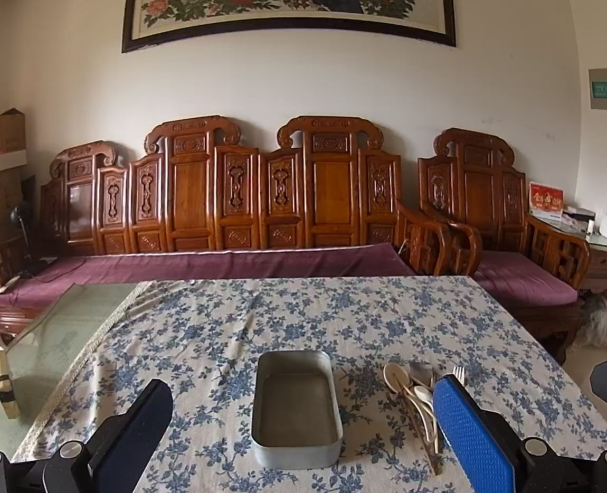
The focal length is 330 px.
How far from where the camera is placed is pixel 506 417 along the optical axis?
41.4cm

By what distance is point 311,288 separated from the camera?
0.897 meters

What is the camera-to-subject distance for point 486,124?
1.544 m

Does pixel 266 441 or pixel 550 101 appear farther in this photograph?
pixel 550 101

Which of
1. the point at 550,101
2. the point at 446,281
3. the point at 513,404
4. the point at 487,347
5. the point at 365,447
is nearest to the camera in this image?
the point at 365,447

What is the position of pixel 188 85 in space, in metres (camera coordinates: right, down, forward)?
(-0.596, -0.866, 1.487)

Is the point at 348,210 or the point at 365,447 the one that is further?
the point at 348,210

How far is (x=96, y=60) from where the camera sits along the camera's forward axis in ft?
4.553

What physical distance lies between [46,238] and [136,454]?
2119 millimetres

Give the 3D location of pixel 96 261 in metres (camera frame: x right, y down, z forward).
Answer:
(-1.084, 0.046, 1.455)

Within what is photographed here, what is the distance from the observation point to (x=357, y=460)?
14.73 inches

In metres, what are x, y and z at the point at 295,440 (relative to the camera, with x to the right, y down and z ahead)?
(-0.012, 0.280, 0.411)

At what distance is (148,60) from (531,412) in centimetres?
208.3

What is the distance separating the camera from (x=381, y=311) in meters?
0.774

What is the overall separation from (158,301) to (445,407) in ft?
2.809

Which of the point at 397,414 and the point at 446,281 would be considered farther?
the point at 446,281

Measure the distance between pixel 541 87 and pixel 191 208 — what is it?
2207 millimetres

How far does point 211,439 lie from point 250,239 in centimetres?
123.0

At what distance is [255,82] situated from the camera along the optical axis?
1.500 meters

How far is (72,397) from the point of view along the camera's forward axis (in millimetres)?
447

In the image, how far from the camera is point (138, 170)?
1.547 metres

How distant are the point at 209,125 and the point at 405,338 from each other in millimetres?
1369

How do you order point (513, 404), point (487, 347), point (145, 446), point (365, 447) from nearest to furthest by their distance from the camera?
1. point (145, 446)
2. point (365, 447)
3. point (513, 404)
4. point (487, 347)
